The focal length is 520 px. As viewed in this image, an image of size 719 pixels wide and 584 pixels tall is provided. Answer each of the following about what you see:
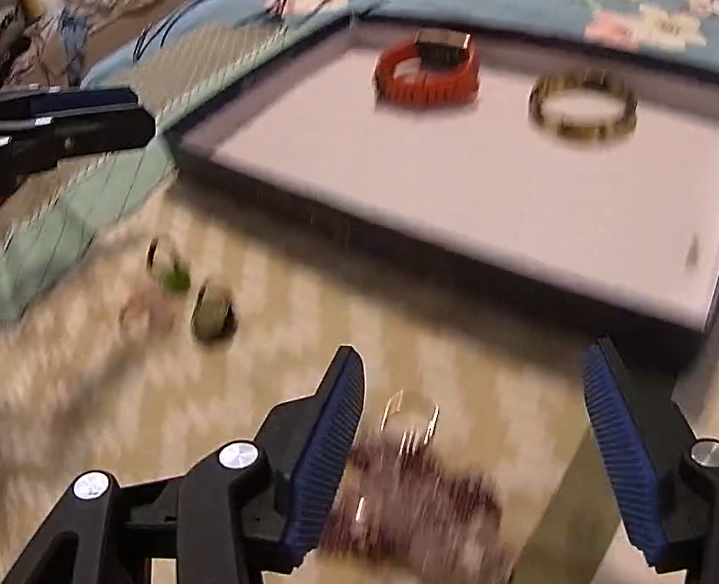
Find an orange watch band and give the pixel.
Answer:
[426, 80]

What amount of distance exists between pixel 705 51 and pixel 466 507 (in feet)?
1.681

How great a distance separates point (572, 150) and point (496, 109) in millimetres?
57

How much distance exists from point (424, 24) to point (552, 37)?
96 mm

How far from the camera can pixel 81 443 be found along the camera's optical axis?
0.195 m

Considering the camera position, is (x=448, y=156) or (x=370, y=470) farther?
(x=448, y=156)

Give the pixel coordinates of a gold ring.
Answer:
(410, 414)

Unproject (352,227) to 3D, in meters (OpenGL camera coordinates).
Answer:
(-0.003, 0.026, -0.211)

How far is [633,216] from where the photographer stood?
0.672 ft

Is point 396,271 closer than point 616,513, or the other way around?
point 616,513

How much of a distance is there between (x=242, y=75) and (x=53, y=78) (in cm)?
193.5

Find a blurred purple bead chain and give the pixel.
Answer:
[418, 498]

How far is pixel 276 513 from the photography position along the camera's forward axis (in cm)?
7.5

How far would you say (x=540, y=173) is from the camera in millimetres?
235

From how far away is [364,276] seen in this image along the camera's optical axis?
221mm

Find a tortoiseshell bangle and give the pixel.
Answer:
(583,109)

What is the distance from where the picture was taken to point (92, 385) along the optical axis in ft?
0.702

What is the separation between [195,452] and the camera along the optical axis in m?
0.183

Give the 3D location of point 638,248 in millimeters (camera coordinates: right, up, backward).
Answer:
(115, 16, -193)

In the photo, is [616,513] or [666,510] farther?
[616,513]

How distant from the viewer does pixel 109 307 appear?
0.244 metres
